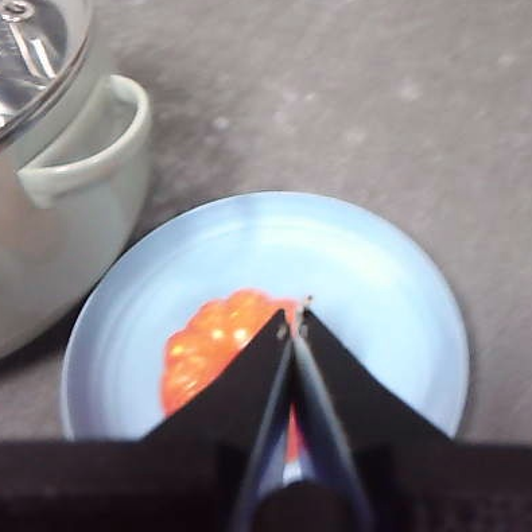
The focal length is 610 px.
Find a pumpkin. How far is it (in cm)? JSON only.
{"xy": [209, 344], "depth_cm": 27.2}
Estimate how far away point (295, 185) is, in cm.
40.8
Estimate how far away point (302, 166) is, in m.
0.419
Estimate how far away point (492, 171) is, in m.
0.407
